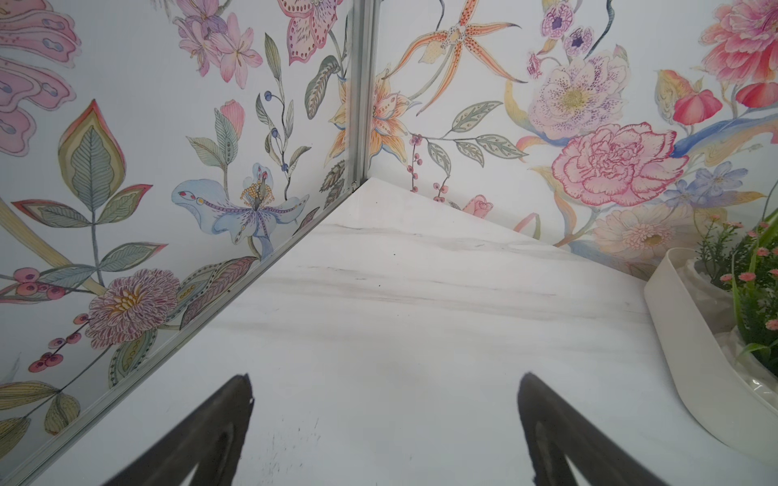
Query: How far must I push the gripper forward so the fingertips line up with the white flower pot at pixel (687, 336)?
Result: 0.183 m more.
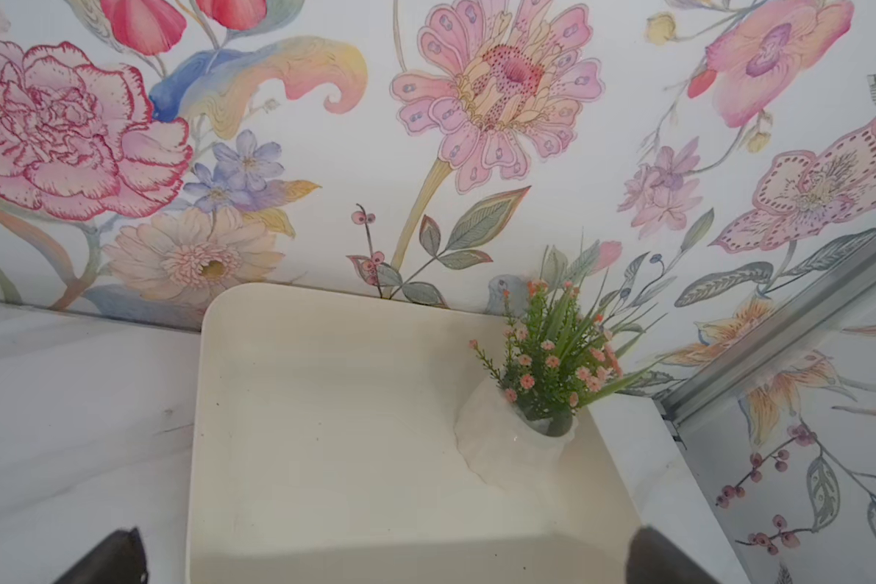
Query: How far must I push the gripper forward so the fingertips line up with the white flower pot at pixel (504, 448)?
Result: 0.262 m more.
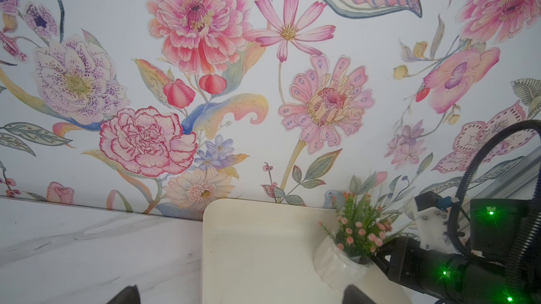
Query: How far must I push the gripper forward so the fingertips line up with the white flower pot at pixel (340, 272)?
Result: 0.215 m more.
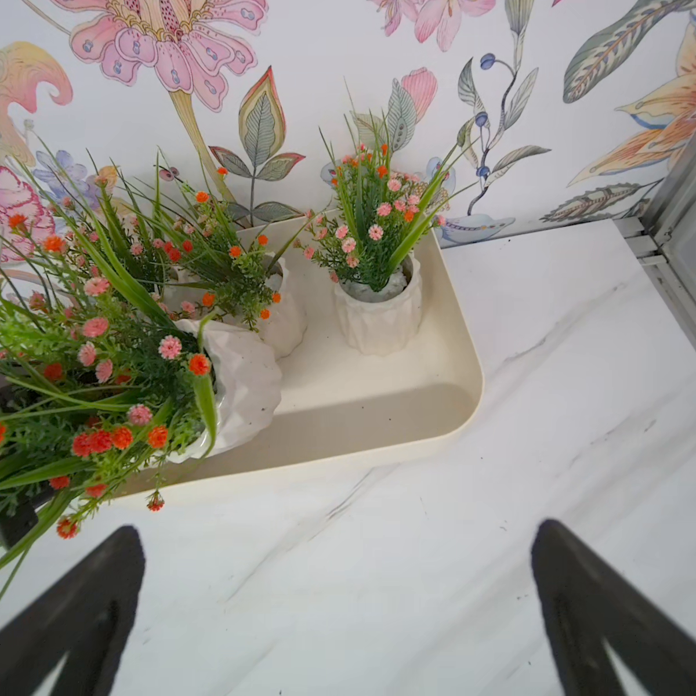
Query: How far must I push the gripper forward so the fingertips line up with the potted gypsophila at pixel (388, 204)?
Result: 0.255 m more.
